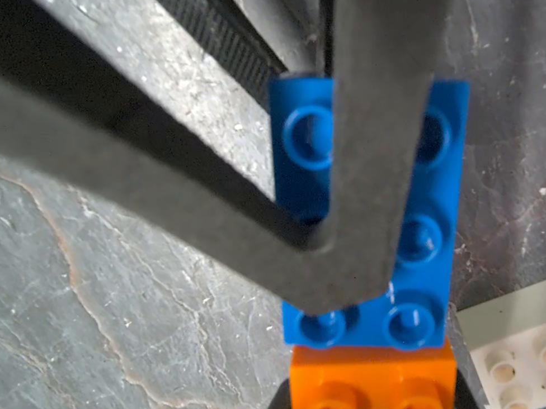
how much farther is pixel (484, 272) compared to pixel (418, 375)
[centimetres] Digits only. 5.3
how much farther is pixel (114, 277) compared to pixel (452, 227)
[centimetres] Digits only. 9.6
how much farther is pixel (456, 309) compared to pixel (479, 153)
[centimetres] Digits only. 2.1
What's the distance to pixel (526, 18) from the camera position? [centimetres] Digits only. 9.2
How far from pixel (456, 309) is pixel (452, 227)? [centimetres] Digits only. 8.7
